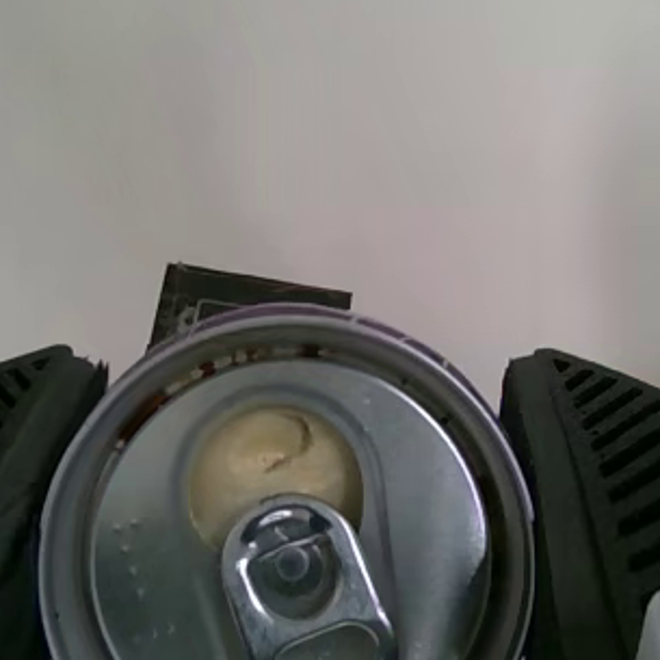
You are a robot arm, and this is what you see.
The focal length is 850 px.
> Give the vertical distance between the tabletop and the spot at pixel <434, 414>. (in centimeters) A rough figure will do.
Measured up from the tabletop, the spot at pixel <434, 414> is at 16 centimetres.
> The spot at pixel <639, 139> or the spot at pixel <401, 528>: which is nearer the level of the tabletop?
Of the spot at pixel <639, 139> and the spot at pixel <401, 528>, the spot at pixel <639, 139> is lower.
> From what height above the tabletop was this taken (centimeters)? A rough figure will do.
The camera is 27 centimetres above the tabletop.
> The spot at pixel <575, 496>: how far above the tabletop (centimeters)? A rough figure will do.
Measured up from the tabletop, the spot at pixel <575, 496> is at 17 centimetres.
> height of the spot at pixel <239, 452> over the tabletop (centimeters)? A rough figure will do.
The spot at pixel <239, 452> is 16 centimetres above the tabletop.
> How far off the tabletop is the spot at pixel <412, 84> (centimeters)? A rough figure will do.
Measured up from the tabletop, the spot at pixel <412, 84> is at 0 centimetres.
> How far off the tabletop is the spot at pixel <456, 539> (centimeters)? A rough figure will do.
Measured up from the tabletop, the spot at pixel <456, 539> is at 17 centimetres.
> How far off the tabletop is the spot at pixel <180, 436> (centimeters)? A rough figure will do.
The spot at pixel <180, 436> is 16 centimetres above the tabletop.
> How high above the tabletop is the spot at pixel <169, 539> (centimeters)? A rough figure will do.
The spot at pixel <169, 539> is 17 centimetres above the tabletop.
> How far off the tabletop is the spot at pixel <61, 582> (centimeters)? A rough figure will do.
The spot at pixel <61, 582> is 17 centimetres above the tabletop.
